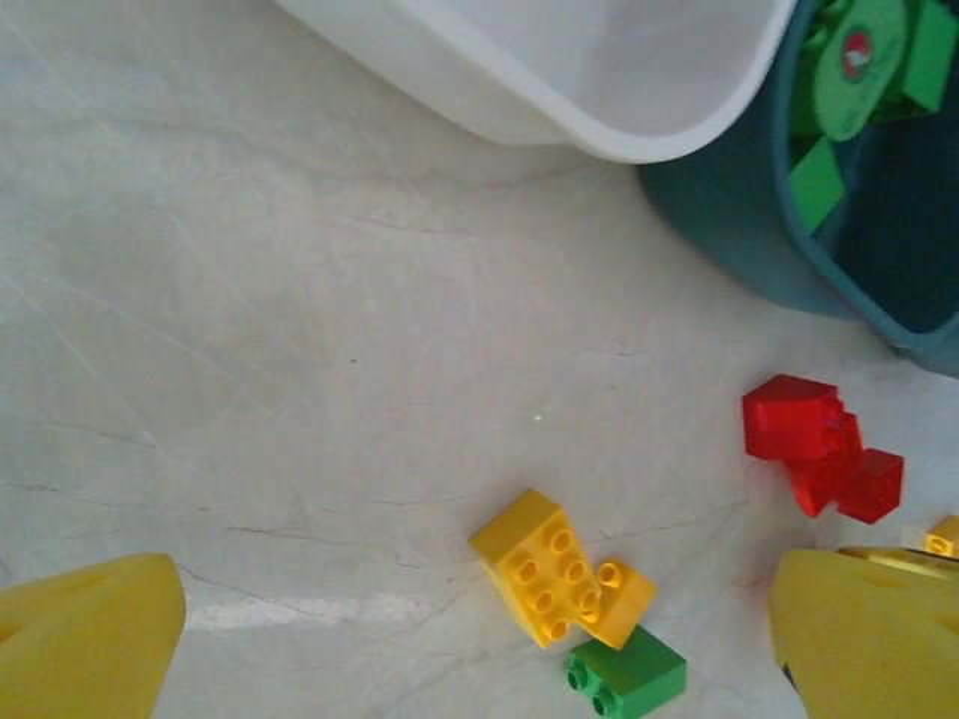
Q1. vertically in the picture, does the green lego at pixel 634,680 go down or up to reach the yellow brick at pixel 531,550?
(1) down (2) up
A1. 2

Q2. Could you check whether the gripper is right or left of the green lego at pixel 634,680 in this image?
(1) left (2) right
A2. 1

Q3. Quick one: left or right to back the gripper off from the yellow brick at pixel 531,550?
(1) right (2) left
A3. 2

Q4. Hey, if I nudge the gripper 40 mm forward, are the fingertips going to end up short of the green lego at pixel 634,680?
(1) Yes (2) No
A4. 1

